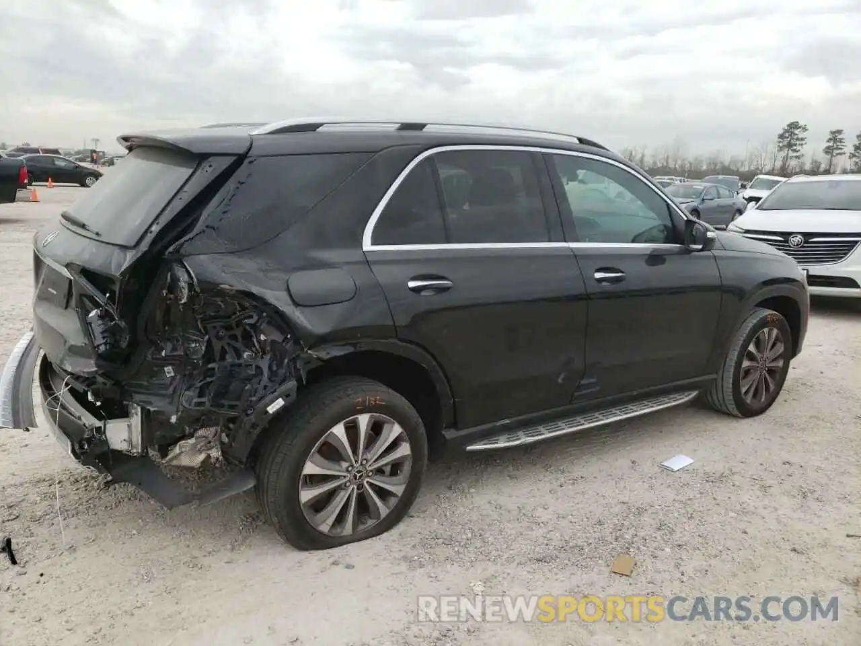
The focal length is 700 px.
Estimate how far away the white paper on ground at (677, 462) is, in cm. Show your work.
Opposite edges: (660, 465), (693, 460)
True size ≈ 20.4 cm
Size in pixels = √((693 - 660)² + (465 - 460)²) = 33 px
Depth = focal length × true size / size in pixels = 700 × 20.4 / 33 = 432.7 cm
